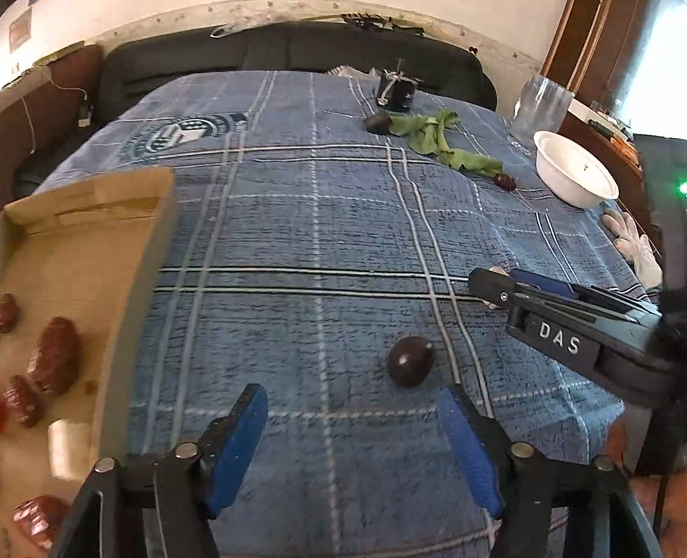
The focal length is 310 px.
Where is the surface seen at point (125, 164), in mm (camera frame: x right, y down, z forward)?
(-224, -125, 241)

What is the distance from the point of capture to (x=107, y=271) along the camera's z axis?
0.508 feet

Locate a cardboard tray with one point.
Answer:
(83, 251)

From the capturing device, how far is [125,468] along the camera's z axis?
0.058m

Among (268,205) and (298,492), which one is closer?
(298,492)

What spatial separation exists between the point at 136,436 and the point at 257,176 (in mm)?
208

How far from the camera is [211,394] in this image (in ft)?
0.408

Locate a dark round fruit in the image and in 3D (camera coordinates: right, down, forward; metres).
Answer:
(409, 362), at (0.030, 0.038, 0.133)

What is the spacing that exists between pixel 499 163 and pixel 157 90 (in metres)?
0.566

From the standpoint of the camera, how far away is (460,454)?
0.266 feet

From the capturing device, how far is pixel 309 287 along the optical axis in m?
0.174

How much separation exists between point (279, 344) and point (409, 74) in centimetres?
126.1

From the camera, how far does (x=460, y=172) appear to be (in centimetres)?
29.6

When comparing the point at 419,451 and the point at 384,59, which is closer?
the point at 419,451

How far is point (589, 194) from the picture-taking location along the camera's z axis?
287 mm

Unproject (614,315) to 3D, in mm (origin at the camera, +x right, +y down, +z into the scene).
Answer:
(120, 13, 95)

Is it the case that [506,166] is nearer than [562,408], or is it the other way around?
[562,408]

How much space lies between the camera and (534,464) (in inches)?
2.27

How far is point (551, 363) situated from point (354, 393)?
13.5 centimetres
